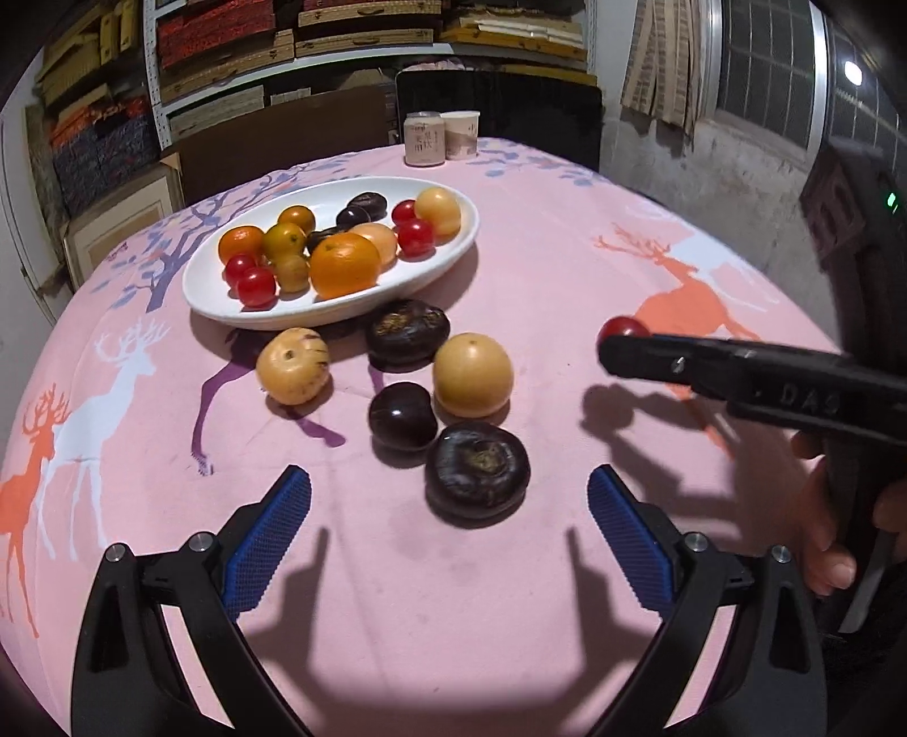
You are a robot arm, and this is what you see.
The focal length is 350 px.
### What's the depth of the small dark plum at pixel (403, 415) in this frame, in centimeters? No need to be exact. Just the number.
15

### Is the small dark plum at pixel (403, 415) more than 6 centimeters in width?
No.

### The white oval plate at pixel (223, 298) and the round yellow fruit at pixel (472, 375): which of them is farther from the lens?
white oval plate

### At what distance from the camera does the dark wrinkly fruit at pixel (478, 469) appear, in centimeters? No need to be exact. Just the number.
13

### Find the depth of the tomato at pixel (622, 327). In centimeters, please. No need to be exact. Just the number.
14

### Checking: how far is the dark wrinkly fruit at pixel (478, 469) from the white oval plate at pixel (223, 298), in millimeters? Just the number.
238

